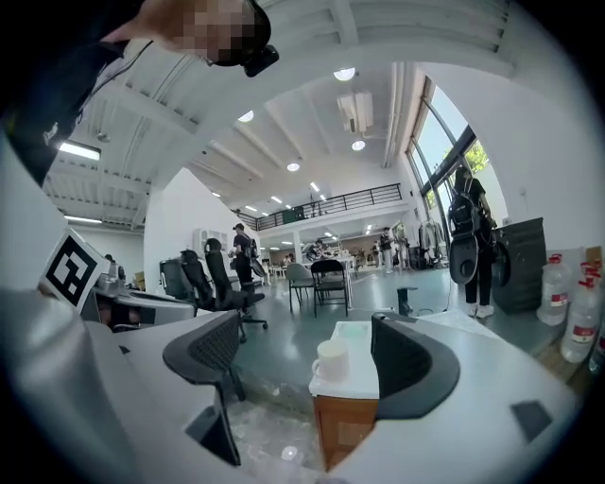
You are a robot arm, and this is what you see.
Distance (the point at (400,174), the cup near (331,359))	6.87 m
depth offset the point at (353,329) relative to the cup near (331,359)	0.27 m
the point at (248,285) depth from viewpoint	1.48 m
3D distance between the point at (353,329) and the point at (320,120)	5.91 m
